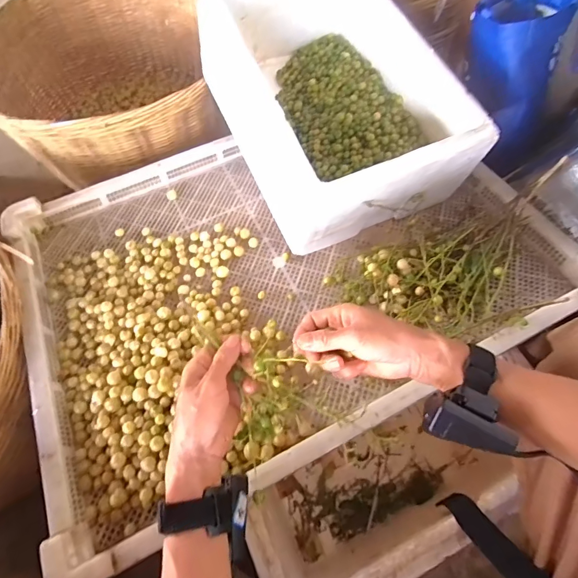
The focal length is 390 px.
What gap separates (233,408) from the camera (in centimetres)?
39.9

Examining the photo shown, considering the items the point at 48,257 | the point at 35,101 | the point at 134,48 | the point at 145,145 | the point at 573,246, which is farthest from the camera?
the point at 134,48

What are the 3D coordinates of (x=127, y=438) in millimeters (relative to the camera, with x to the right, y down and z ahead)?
(-210, 192, 517)

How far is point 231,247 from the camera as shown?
0.676m

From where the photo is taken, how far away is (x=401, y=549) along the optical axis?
493 mm

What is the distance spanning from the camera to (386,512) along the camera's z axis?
0.722 meters

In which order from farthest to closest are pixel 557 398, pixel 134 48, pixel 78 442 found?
1. pixel 134 48
2. pixel 78 442
3. pixel 557 398

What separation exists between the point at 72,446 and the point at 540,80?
3.132ft

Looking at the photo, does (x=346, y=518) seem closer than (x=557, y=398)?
No

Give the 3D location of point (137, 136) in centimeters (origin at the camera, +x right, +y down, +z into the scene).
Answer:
(-30.9, -31.2, 76.5)

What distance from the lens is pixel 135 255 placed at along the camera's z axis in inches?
26.46

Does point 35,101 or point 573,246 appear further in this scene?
point 35,101

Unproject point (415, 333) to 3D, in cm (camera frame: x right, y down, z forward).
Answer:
(11.9, 4.1, 37.5)

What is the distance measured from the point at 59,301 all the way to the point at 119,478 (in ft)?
1.018

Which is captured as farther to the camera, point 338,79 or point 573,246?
point 338,79

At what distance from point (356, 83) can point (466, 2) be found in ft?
1.022

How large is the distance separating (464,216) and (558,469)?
1.374 feet

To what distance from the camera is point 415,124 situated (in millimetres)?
664

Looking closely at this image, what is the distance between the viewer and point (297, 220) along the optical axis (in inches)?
23.08

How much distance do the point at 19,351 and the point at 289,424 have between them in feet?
1.364

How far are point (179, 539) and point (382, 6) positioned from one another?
2.640 feet

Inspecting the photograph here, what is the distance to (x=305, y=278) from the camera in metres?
0.653

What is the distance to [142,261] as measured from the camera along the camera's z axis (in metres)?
0.666
